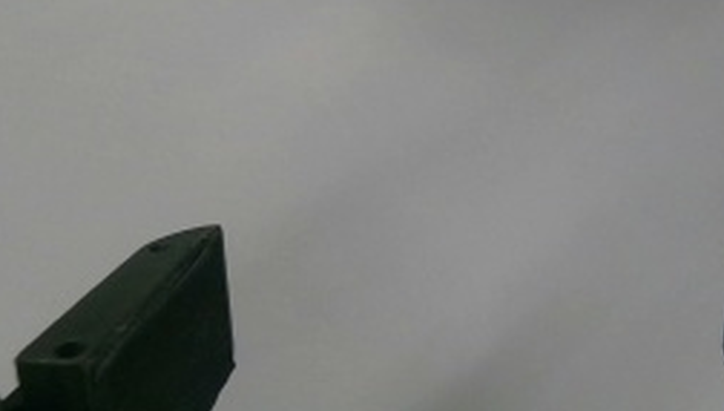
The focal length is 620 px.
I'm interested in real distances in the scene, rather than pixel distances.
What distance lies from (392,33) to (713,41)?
11.4cm

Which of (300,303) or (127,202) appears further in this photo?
(127,202)

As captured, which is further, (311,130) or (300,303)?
(311,130)

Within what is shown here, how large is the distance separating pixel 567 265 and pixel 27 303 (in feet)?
0.519

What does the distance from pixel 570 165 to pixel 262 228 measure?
96 millimetres

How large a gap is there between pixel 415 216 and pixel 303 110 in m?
0.062

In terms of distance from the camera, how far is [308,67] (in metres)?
0.233

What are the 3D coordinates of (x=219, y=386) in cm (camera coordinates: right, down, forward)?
(-2.2, 2.8, 9.7)

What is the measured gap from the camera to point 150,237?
7.82 inches

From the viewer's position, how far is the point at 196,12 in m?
0.265

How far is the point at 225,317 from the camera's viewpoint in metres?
0.100

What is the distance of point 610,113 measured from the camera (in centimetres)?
19.5

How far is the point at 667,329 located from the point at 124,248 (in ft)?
0.519

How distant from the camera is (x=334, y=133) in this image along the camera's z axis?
21.1 cm

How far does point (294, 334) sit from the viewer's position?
0.556 ft

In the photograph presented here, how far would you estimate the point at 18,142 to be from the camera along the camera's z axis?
236mm

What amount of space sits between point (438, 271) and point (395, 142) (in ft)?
0.168

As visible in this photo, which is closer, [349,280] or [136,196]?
[349,280]

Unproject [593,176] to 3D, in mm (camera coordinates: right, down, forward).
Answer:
(70, -9, 182)

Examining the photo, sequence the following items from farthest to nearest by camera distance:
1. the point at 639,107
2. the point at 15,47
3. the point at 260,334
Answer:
1. the point at 15,47
2. the point at 639,107
3. the point at 260,334

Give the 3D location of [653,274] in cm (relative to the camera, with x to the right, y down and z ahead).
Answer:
(7.8, 1.8, 16.1)

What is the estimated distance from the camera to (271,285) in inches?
7.08

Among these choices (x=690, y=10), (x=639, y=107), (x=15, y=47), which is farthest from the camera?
(x=15, y=47)
